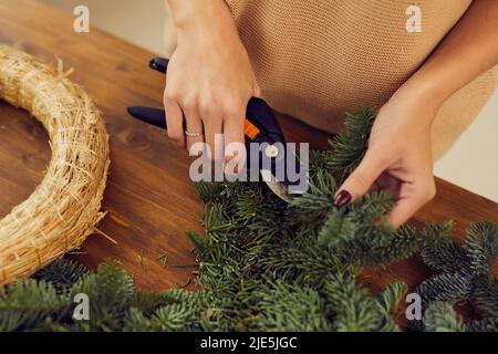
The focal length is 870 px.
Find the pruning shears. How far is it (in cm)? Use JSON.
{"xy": [253, 137], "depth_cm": 85.4}
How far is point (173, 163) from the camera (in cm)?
94.6
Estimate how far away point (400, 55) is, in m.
0.895
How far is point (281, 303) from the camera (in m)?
0.758
